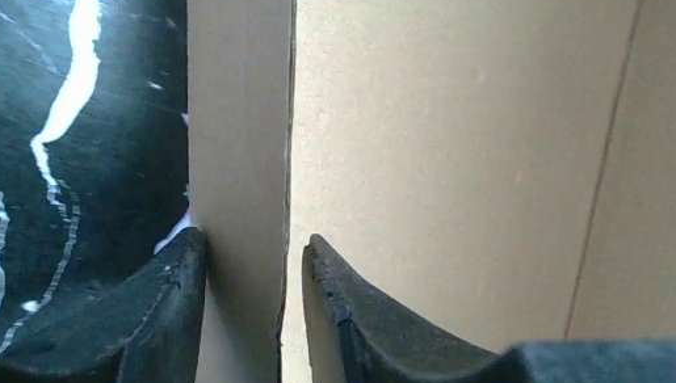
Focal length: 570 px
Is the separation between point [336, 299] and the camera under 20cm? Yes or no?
yes

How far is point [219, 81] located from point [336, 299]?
roughly 5.7cm

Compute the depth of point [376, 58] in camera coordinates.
roughly 16.6cm

